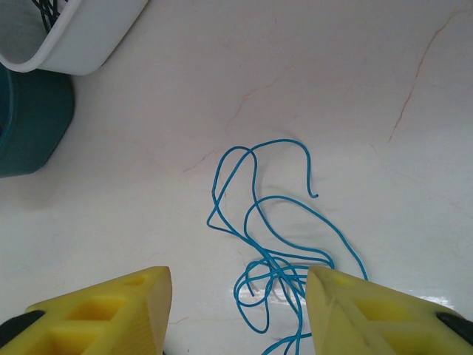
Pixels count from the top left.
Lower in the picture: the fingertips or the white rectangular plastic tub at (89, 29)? The fingertips.
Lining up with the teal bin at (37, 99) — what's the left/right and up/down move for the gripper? 18.8 cm left, 1.7 cm up.
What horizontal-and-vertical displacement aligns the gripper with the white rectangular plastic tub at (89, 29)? 11.8 cm left, 7.5 cm up.
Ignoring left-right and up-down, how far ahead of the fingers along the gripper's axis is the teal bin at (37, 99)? 20.1 cm.
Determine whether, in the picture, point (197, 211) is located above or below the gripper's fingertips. Above.
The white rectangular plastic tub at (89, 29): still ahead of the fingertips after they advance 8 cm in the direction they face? Yes.
